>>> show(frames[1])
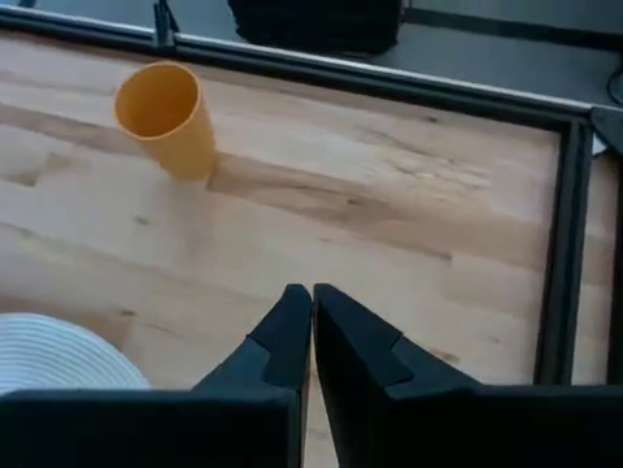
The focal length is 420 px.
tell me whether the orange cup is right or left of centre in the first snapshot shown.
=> left
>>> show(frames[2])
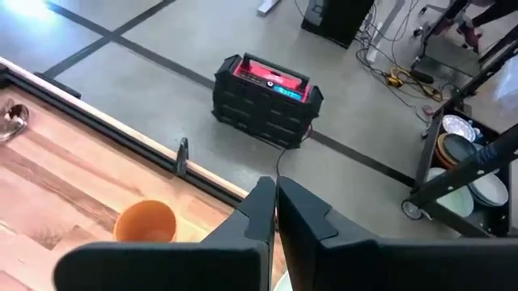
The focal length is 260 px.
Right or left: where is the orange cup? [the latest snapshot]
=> left
